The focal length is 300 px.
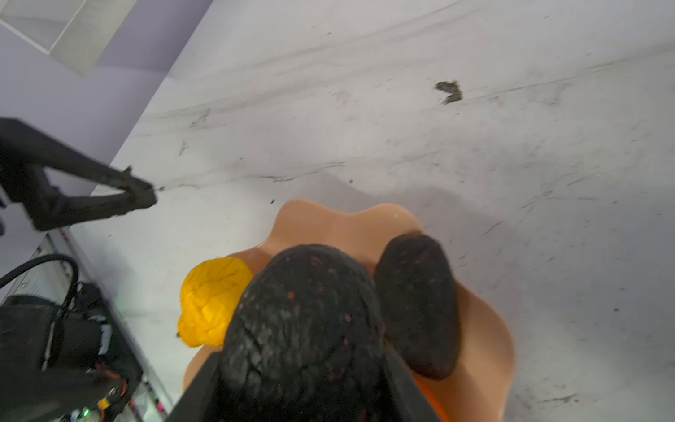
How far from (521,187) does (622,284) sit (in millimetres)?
88

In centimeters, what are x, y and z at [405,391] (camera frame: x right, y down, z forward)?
(1.5, 3.8, 7.4)

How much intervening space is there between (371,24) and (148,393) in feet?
1.704

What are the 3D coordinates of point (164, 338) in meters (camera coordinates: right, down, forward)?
(-0.220, 0.151, 0.365)

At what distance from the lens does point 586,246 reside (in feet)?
0.837

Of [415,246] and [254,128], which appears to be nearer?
[415,246]

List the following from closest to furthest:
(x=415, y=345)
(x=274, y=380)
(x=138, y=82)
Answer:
(x=274, y=380)
(x=415, y=345)
(x=138, y=82)

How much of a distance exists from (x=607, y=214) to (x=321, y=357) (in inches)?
10.90

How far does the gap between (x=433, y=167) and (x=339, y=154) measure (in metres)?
0.103

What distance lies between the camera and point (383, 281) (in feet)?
0.702

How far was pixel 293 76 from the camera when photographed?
0.421 meters

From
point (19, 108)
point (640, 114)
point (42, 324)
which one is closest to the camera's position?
point (640, 114)

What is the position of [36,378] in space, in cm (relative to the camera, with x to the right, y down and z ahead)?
(-10.7, 5.6, 9.7)

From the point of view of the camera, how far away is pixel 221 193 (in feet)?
1.324

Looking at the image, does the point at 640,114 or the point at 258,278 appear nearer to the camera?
the point at 258,278

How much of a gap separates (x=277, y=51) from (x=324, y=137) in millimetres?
185

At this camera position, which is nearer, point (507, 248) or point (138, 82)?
point (507, 248)

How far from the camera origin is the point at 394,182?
1.053ft

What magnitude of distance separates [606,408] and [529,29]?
1.000 ft

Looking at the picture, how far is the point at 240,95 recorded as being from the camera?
45.1 centimetres

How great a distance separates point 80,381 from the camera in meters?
0.103

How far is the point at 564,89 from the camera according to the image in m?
0.293

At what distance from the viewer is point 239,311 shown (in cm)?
8.2
